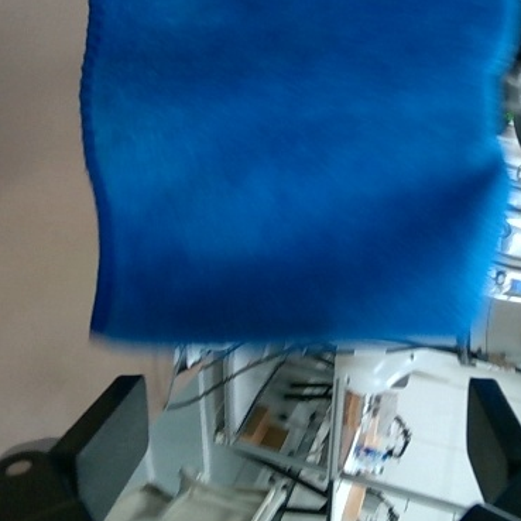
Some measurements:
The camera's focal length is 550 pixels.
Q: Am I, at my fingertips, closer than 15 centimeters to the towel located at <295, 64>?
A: Yes.
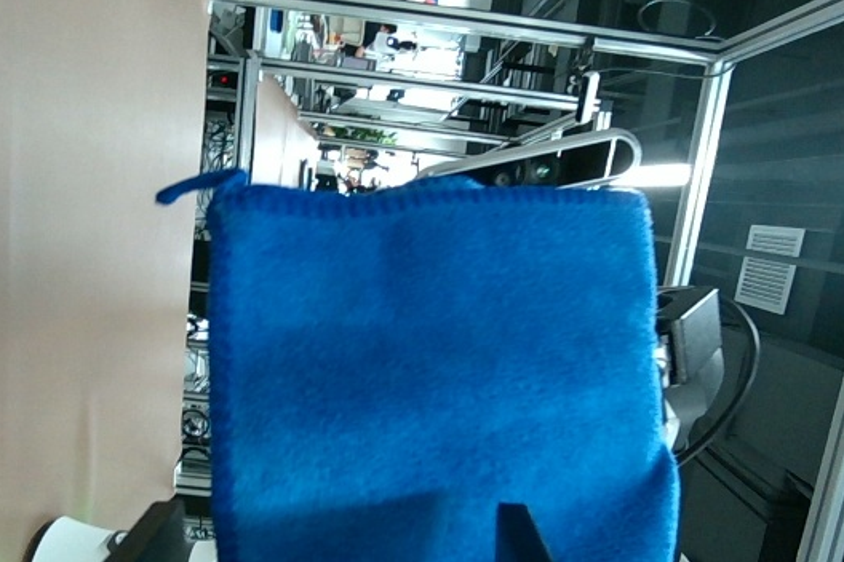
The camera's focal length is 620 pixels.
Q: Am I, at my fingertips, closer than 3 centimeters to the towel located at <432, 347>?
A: No.
